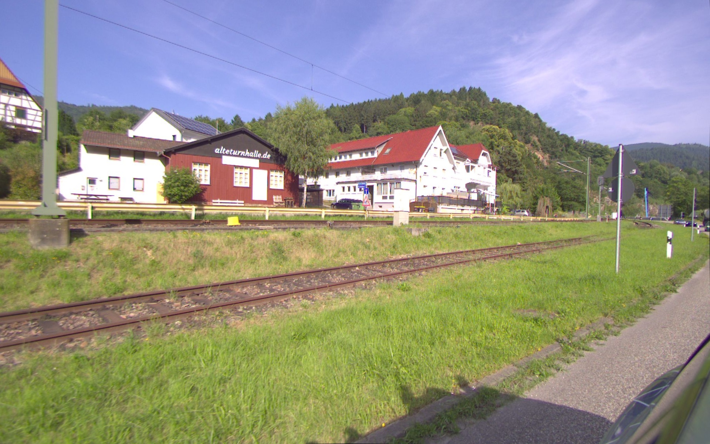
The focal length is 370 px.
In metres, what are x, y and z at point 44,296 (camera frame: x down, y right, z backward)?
(1.23, -4.97, -5.97)

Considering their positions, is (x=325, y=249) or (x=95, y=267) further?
(x=325, y=249)

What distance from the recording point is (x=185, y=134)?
47413 mm

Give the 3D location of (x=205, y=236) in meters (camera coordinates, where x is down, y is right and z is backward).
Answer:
(0.46, -3.77, -9.53)

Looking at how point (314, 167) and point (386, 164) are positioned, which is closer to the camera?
point (314, 167)

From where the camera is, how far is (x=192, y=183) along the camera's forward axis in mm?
32700

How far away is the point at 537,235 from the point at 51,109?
25589 mm

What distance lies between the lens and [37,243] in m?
7.22

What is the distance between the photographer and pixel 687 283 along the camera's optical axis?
9075 mm

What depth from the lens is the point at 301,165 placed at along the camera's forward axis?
34655 millimetres

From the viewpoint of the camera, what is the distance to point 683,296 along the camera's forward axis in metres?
7.53

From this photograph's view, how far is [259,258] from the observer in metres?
9.52

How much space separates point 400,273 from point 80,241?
7150 mm

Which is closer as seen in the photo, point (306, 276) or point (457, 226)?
point (306, 276)

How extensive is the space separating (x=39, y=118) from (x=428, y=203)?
54.1 metres

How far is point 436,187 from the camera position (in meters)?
50.8

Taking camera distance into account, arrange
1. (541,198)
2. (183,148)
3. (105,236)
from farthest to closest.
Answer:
(541,198) → (183,148) → (105,236)

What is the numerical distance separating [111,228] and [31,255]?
2114 millimetres

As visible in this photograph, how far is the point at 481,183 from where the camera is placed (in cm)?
6121

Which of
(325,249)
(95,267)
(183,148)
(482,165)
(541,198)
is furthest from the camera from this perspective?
(541,198)

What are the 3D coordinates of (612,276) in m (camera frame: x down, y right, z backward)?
(1.29, 6.02, -8.41)

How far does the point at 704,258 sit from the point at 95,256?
2070cm

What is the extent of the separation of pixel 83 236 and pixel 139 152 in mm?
32397
